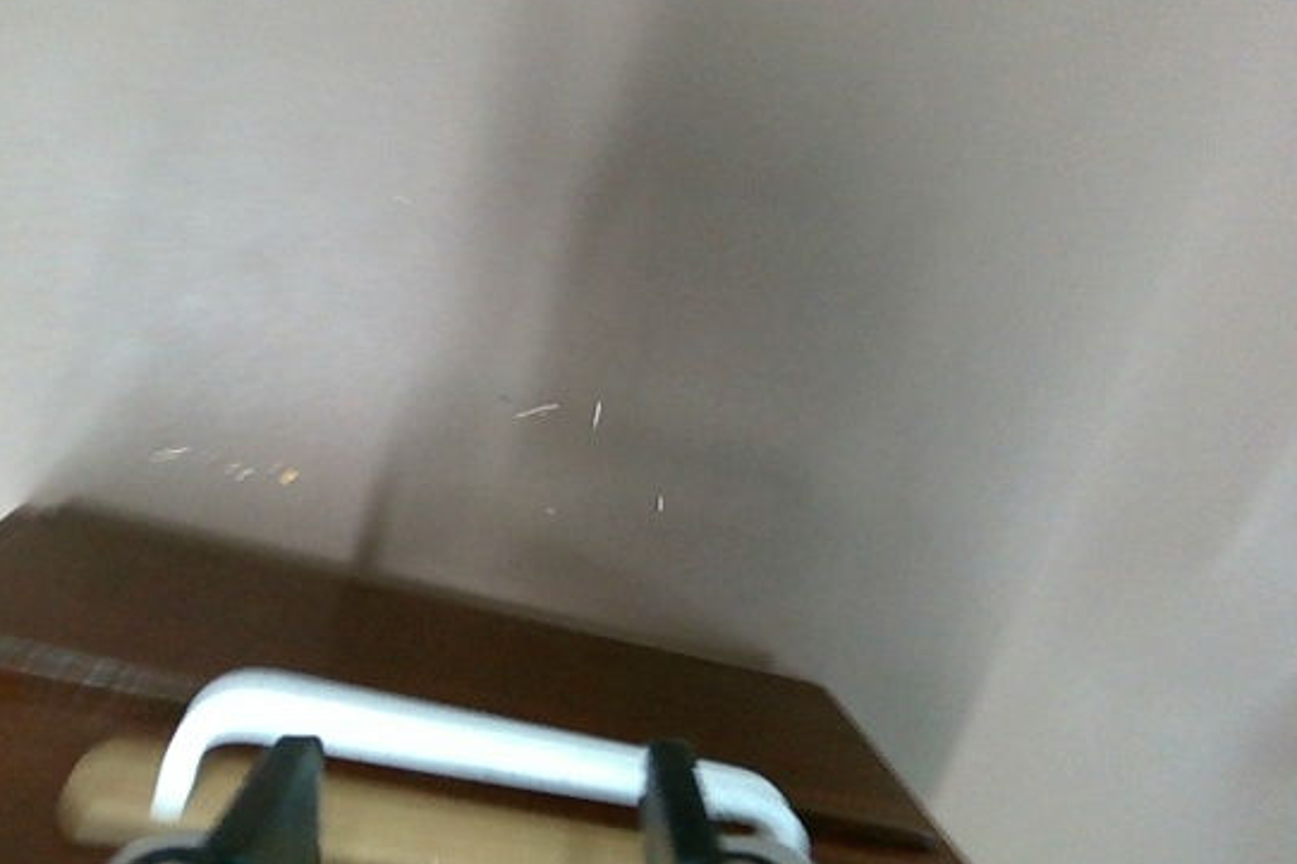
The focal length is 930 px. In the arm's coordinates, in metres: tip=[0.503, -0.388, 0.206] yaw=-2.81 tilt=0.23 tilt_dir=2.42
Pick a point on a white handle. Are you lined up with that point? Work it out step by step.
White handle: at (252, 707)
Spot straight below the gripper: (449, 439)
Error right in the image ≈ -0.052 m
Error up in the image ≈ -0.020 m
Image right, in the arm's axes = (cos(yaw), sin(yaw)) = (cos(-2.81), sin(-2.81)) = (-0.946, -0.326)
Image up, in the arm's axes = (-sin(yaw), cos(yaw)) = (0.326, -0.946)
Move = error right * image right + error up * image up = -0.052 * (-0.946, -0.326) + (-0.020) * (0.326, -0.946) = (0.043, 0.036) m
Goal = tip + move = (0.503, -0.388) + (0.043, 0.036) = (0.546, -0.352) m
Distance to move = sqrt(0.043^2 + 0.036^2) = 0.056 m
Lined up (within 0.02 m)? 0.056 >= 0.02, so no
